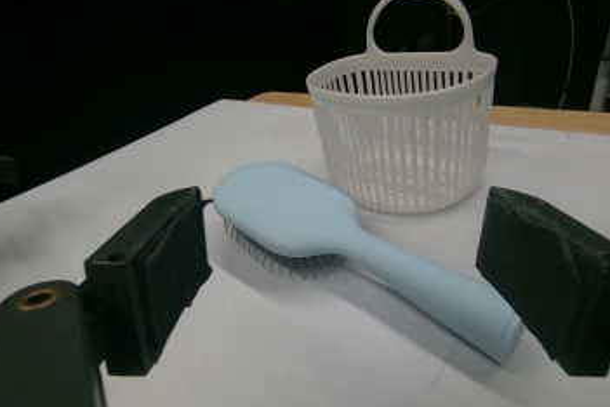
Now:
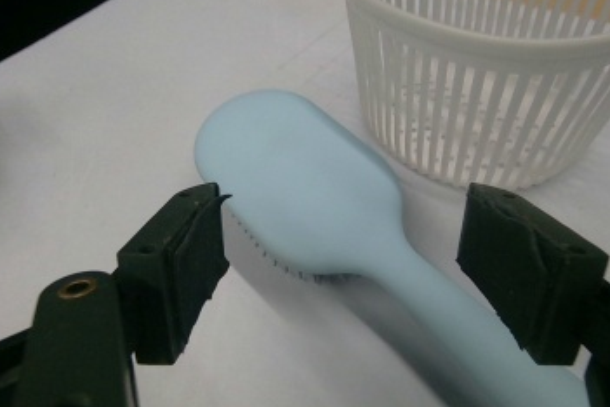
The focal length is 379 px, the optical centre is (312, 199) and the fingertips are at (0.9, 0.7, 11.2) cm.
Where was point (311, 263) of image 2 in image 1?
[295, 248]
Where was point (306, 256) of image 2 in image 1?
[294, 241]
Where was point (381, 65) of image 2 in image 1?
[341, 132]
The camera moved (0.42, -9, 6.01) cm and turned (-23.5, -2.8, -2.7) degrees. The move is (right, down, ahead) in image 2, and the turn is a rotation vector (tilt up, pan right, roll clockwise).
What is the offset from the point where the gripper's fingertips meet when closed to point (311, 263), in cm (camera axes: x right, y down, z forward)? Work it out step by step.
Match in image 1: (295, 248)
Lens distortion: small
Corrected for the turn = (295, 248) rotated by (23.5, 2.8, 2.7) degrees = (315, 89)
Shift in y = 89 - 263 = -174 px
Pixels from centre = 89 - 199 = -110 px
Depth = (focal length * move down - pixels from centre * move ahead) / shift = (379 * (-9) - (-110) * 6.01) / (-174) = (-3411 - (-661.1)) / (-174) = -2749.9 / (-174) = 15.8 cm
Right of the camera = (x - centre x) * depth / focal length = (311 - 312) * 15.8 / 379 = 0.0 cm
Down from the camera = (y - centre y) * depth / focal length = (263 - 199) * 15.8 / 379 = 2.7 cm
Offset = (right, down, depth) - fingertips = (0.0, 2.7, 15.8) - (0.9, 0.7, 11.2) = (-0.9, 2.0, 4.6) cm
If I closed now, would that point be between the fingertips? no
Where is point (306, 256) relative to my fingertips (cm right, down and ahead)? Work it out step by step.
Match in image 1: (294, 241)
Lens distortion: small
Corrected for the turn = (294, 241) rotated by (23.5, 2.8, 2.7) degrees = (314, 81)
Shift in y = 81 - 256 = -175 px
Pixels from centre = 81 - 199 = -118 px
Depth = (focal length * move down - pixels from centre * move ahead) / shift = (379 * (-9) - (-118) * 6.01) / (-175) = (-3411 - (-709.18)) / (-175) = -2701.82 / (-175) = 15.4 cm
Right of the camera = (x - centre x) * depth / focal length = (306 - 312) * 15.4 / 379 = -0.2 cm
Down from the camera = (y - centre y) * depth / focal length = (256 - 199) * 15.4 / 379 = 2.3 cm
Offset = (right, down, depth) - fingertips = (-0.2, 2.3, 15.4) - (0.9, 0.7, 11.2) = (-1.1, 1.6, 4.2) cm
If I closed now, would that point be between the fingertips? no
